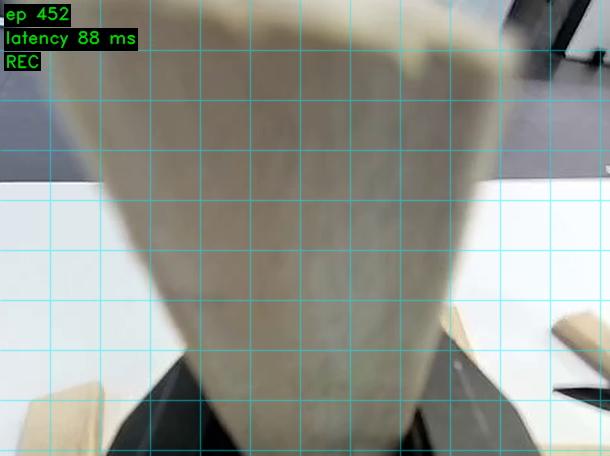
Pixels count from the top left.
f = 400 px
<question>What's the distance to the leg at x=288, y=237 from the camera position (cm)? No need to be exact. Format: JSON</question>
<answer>{"answer_cm": 4}</answer>
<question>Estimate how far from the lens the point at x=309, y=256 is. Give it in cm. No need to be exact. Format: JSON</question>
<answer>{"answer_cm": 4}</answer>
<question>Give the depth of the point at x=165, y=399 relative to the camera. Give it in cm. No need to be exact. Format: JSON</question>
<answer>{"answer_cm": 6}</answer>
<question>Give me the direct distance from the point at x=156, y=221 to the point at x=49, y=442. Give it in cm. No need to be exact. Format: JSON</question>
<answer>{"answer_cm": 24}</answer>
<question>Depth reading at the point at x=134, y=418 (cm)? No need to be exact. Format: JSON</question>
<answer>{"answer_cm": 6}</answer>
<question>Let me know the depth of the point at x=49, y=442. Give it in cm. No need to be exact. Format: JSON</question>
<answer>{"answer_cm": 21}</answer>
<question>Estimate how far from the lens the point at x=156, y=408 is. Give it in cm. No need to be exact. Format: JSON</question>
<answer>{"answer_cm": 6}</answer>
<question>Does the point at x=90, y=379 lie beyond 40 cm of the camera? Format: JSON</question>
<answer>{"answer": false}</answer>
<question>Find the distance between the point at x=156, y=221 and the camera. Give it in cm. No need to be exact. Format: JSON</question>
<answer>{"answer_cm": 4}</answer>
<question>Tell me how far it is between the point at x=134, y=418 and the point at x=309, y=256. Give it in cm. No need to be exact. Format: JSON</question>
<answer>{"answer_cm": 4}</answer>
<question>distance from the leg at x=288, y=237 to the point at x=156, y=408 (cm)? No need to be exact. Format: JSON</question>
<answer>{"answer_cm": 4}</answer>
